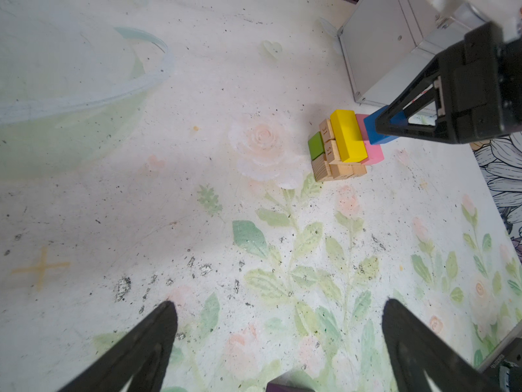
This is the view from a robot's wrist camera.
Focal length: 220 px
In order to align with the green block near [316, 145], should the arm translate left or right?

right

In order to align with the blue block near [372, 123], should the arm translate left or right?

right

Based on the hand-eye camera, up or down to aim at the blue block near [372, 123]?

up

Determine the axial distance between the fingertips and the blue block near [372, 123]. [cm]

18.2 centimeters

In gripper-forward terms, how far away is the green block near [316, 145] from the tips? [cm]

24.3 centimeters

